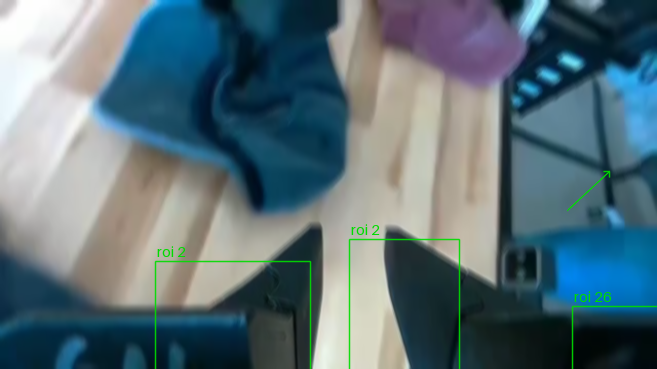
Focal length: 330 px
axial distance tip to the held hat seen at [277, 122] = 21.0 centimeters.
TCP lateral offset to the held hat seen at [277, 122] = Left by 6.0 centimeters.
